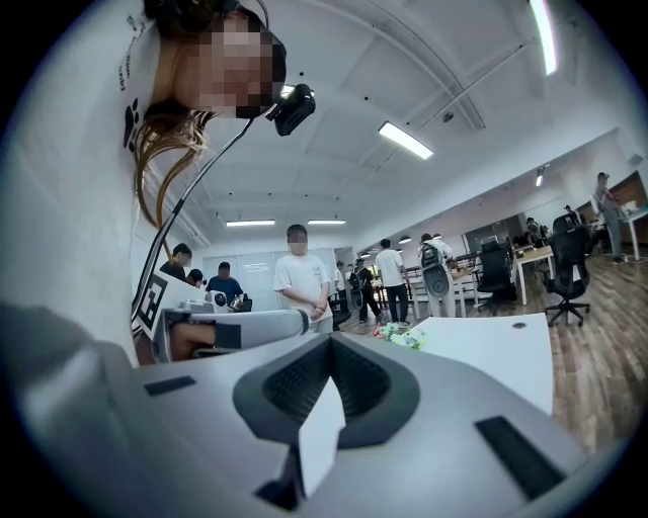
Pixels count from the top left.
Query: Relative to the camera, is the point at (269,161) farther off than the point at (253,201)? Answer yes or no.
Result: no
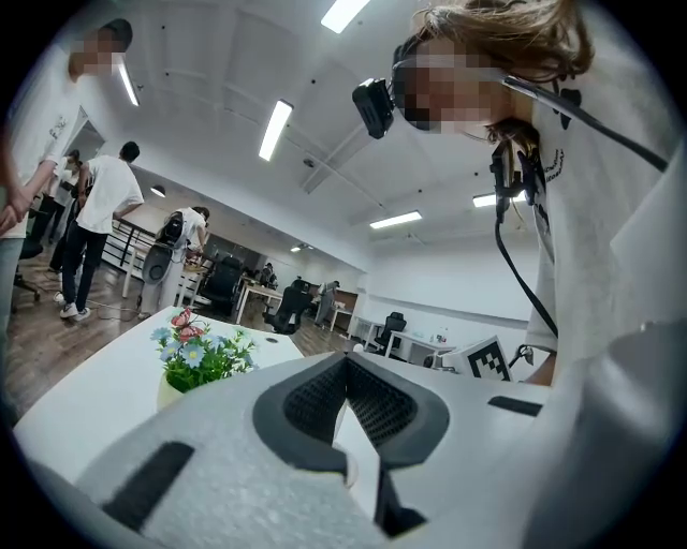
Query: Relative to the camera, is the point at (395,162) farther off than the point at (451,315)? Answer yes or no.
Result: no
